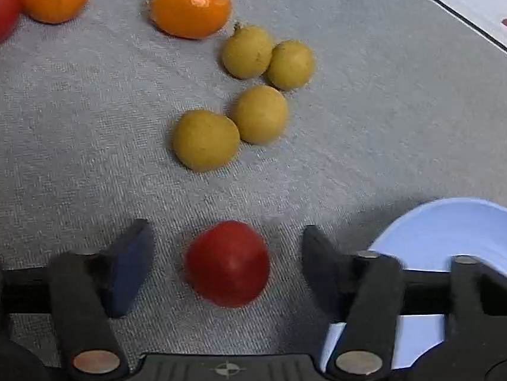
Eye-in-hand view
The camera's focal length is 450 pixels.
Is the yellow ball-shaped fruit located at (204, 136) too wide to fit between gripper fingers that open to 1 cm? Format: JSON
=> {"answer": true}
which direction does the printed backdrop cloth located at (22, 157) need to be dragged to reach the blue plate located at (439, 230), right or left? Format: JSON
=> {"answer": "right"}
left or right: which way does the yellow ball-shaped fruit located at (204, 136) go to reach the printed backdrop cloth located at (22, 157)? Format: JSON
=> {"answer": "left"}
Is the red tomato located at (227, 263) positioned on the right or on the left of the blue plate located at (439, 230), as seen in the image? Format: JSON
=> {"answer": "left"}
